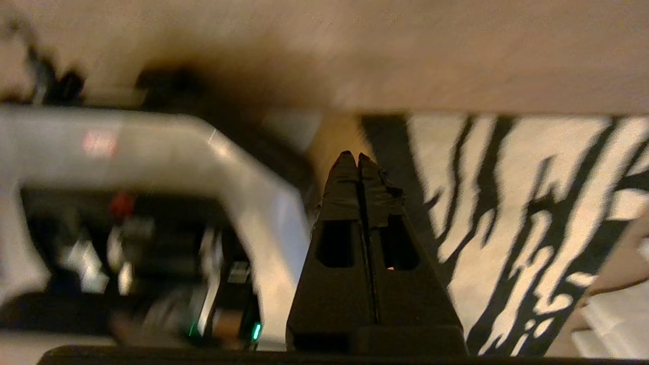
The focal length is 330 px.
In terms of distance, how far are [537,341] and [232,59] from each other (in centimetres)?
94.4

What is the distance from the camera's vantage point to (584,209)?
67.1 cm

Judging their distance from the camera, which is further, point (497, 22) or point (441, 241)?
point (441, 241)

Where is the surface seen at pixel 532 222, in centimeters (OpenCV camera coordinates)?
(43.9, 8.5, 68.5)

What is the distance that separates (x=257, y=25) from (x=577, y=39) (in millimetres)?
511

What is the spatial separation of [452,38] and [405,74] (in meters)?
0.089

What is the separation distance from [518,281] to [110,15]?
0.956 metres

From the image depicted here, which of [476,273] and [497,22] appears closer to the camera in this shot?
[497,22]

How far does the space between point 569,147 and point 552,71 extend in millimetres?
163

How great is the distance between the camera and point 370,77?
0.553 metres

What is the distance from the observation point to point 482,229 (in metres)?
0.693

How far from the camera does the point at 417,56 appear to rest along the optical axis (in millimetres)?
532

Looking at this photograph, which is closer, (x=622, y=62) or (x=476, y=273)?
(x=622, y=62)

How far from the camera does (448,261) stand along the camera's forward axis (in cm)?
72.2

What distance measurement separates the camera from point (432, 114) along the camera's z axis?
23.37 inches

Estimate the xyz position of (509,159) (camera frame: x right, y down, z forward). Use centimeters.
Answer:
(35.5, -4.5, 62.6)

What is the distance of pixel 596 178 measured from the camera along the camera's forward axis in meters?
0.644

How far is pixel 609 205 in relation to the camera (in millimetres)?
667

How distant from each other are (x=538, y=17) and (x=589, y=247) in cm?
51.6

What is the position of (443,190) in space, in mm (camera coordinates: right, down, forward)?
(238, 15, 657)

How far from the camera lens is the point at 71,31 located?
1.739 ft
